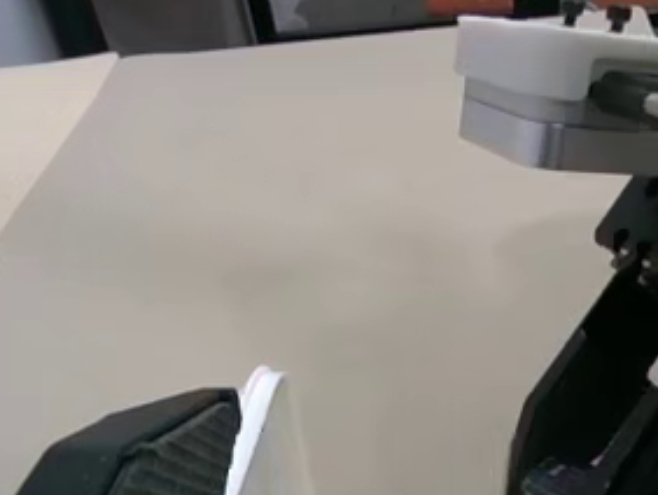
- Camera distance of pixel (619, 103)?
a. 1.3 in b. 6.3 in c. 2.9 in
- b.
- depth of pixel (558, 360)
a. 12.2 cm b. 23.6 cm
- b.
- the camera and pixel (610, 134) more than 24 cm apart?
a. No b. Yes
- a.
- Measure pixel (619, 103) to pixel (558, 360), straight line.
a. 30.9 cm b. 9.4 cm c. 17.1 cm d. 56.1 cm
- b.
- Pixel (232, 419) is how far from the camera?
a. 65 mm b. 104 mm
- b.
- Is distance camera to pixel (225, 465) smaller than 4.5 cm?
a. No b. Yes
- a.
